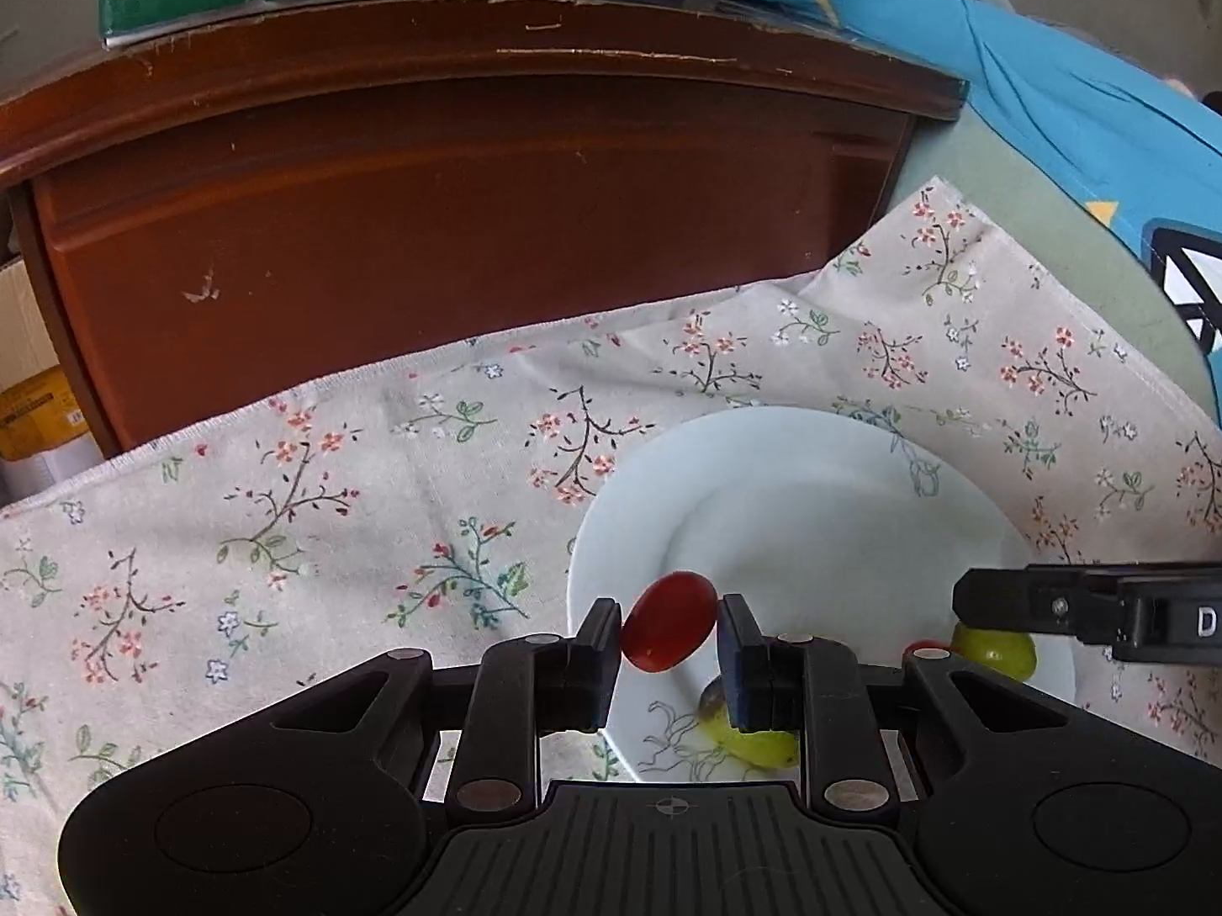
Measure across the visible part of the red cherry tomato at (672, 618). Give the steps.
True span: about 2.6 cm
Edge pixels: (636, 667), (704, 577)
Apparent span = sqrt((704 - 636)^2 + (667 - 577)^2) = 113 px
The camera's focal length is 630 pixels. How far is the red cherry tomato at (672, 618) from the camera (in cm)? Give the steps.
Distance from the camera = focal length * true span / apparent span = 630 * 2.6 / 113 = 14.5 cm
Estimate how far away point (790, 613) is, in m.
0.223
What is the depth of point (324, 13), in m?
0.129
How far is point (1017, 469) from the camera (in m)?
0.315
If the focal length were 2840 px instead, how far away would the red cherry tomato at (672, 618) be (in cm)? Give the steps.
Distance from the camera = focal length * true span / apparent span = 2840 * 2.6 / 113 = 65.3 cm
